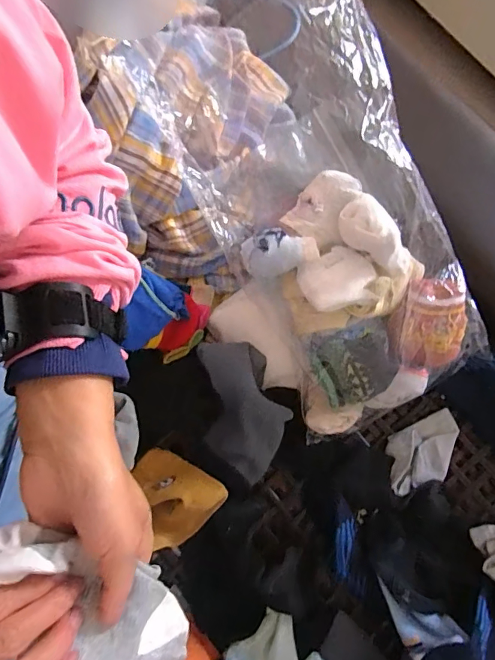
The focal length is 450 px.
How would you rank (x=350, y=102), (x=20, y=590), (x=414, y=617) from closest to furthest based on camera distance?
(x=20, y=590) → (x=350, y=102) → (x=414, y=617)

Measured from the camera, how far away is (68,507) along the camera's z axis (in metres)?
0.250

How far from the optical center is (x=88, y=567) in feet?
0.871

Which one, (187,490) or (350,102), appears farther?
(187,490)

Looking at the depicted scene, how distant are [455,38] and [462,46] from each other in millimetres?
26

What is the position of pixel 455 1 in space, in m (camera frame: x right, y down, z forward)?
(0.485, -0.754, 1.048)

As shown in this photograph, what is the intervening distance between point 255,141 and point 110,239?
0.285 meters

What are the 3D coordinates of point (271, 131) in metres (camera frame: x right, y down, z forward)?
(0.031, -0.229, 0.537)

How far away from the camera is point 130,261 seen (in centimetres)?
30.9

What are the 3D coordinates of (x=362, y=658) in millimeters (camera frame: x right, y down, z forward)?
(119, 339, 429)

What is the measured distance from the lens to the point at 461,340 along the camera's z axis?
1.477ft

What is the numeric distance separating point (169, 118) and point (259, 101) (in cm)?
14.1

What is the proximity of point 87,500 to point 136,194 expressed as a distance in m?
0.345

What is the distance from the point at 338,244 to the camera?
449mm

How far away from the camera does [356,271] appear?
16.82 inches

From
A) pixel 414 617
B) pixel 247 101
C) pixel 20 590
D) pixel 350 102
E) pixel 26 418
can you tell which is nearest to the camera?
pixel 20 590

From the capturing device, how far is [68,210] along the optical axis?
0.292 metres

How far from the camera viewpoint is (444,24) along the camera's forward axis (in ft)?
3.602

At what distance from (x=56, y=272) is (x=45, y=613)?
0.616 feet

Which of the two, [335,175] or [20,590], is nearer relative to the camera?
[20,590]

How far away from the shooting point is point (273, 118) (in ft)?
1.760

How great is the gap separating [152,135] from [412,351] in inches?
13.51

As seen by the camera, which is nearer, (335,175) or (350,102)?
(350,102)
